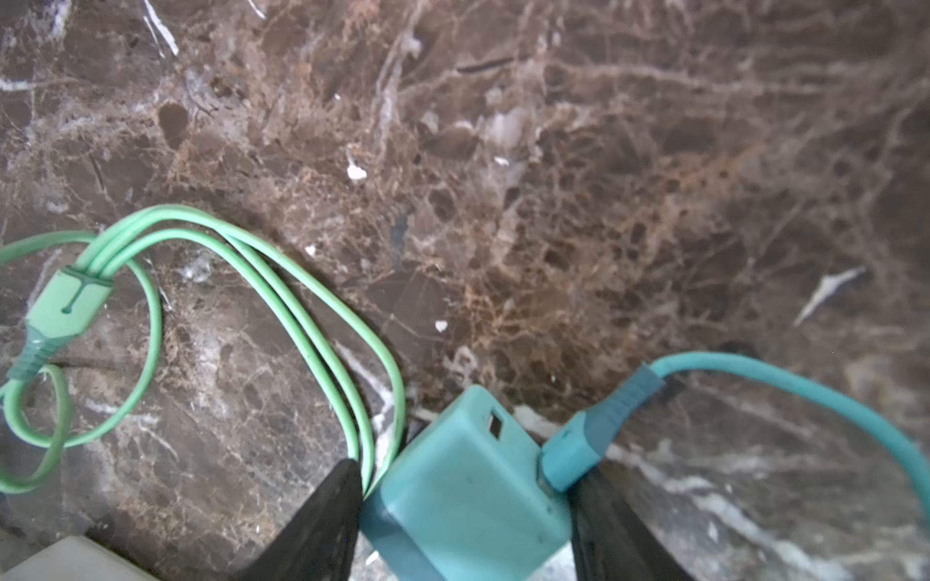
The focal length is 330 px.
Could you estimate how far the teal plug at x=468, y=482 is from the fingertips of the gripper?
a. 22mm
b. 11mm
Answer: a
